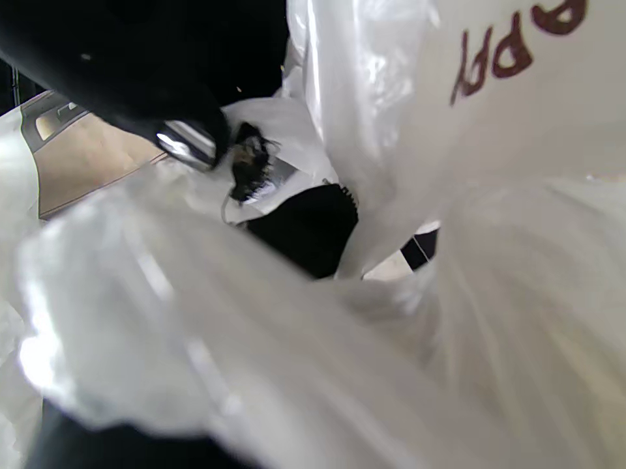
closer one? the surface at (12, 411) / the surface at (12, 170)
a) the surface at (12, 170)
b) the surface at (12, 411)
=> b
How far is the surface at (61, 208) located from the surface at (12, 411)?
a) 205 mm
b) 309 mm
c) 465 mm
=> c
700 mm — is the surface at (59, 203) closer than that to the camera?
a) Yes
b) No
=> b
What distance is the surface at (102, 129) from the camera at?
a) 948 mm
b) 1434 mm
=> a
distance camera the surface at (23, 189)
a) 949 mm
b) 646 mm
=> a
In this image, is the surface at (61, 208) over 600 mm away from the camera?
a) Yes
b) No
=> a
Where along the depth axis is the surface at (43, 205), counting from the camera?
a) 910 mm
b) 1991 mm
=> a
